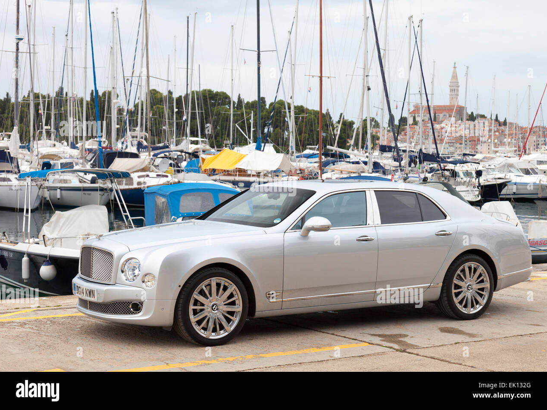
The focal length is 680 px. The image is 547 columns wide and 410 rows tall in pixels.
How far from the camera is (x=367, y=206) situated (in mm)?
7567

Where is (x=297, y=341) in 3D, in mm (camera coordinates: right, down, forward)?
(238, 1354, 6762)

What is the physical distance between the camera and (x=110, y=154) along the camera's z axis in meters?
36.6

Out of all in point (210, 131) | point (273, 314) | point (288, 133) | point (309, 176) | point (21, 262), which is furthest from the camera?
point (210, 131)

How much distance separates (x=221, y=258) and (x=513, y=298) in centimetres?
508

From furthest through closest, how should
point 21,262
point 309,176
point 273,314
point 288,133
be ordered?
point 288,133, point 309,176, point 21,262, point 273,314

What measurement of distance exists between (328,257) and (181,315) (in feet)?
5.47

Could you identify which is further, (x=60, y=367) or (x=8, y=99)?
(x=8, y=99)

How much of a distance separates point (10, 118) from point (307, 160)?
47071mm

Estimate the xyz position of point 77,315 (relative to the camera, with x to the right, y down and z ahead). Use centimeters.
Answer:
(-226, 127, 787)

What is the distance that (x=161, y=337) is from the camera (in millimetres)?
6761

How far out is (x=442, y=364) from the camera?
5844 mm

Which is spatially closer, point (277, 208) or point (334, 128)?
point (277, 208)

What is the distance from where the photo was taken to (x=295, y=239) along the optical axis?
689 centimetres

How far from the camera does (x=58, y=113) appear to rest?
163 feet

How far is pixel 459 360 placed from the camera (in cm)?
600

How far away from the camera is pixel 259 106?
135ft

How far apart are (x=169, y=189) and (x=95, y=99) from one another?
24761mm

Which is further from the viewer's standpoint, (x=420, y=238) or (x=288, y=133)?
(x=288, y=133)

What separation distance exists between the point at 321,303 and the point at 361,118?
93.7ft

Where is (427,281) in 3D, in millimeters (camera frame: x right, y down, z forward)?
(1731, 856, 7669)

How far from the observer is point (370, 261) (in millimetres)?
7274

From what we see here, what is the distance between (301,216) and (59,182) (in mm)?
29743
